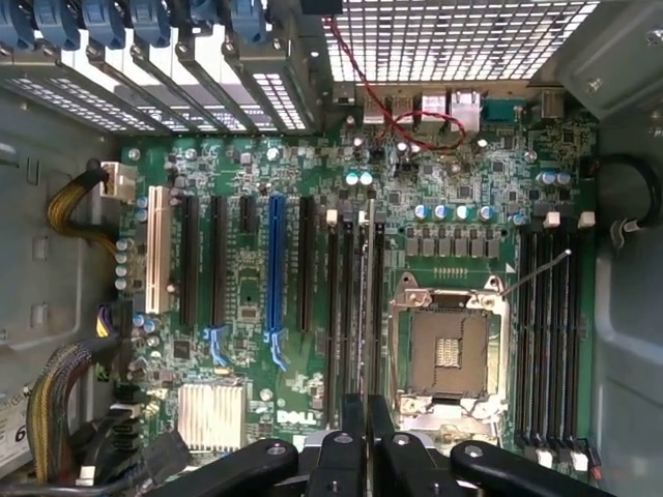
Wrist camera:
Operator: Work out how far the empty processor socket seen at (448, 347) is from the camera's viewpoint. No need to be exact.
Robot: around 11 in
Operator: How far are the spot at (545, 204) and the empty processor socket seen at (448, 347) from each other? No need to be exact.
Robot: around 4 in
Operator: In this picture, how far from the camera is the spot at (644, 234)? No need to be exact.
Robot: around 9 in
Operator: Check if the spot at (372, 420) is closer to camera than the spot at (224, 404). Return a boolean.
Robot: true
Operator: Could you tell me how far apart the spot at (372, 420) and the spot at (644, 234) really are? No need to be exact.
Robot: around 8 in
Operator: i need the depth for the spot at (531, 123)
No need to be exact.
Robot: around 10 in
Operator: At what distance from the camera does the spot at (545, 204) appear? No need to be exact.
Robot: around 10 in
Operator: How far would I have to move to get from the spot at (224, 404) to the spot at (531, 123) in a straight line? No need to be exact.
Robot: around 11 in
